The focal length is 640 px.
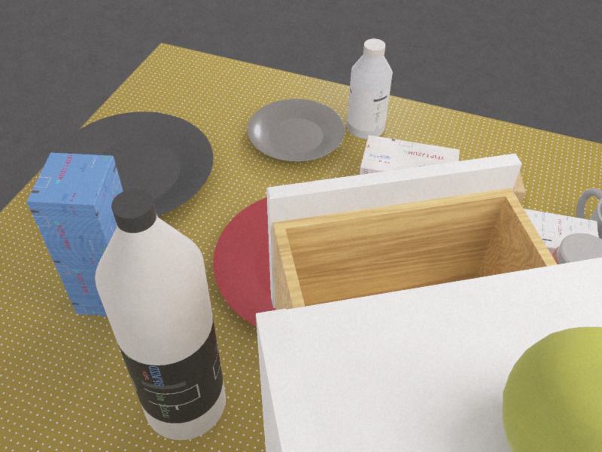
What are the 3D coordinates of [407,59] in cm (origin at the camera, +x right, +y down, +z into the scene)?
(47.1, -73.3, 280.7)

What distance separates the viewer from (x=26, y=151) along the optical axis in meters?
2.374

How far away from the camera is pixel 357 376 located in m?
0.342

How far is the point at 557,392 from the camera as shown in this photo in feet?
0.867

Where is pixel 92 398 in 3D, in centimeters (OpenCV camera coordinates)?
(-22.7, 18.9, 69.4)

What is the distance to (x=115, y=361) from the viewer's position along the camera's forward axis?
0.725 m

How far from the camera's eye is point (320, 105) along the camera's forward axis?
3.340ft

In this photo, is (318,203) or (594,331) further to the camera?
(318,203)

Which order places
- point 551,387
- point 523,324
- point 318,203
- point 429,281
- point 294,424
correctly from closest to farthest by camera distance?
point 551,387
point 294,424
point 523,324
point 318,203
point 429,281

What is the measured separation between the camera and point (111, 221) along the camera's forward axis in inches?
26.51

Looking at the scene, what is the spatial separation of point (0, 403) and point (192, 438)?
21.6 centimetres

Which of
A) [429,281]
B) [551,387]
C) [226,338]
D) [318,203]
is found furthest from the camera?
[226,338]

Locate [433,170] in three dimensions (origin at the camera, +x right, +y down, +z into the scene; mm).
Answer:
(100, -42, 479)

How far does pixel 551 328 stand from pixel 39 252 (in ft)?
2.210

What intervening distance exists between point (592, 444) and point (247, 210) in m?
0.647

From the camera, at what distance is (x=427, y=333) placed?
36.0cm

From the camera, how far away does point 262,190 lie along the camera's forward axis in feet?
2.989

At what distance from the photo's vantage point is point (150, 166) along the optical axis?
3.071 ft

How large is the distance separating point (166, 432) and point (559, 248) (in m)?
0.450

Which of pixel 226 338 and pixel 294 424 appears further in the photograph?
pixel 226 338

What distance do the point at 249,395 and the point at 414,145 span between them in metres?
0.399

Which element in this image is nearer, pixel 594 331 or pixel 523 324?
pixel 594 331

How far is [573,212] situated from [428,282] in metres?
0.425
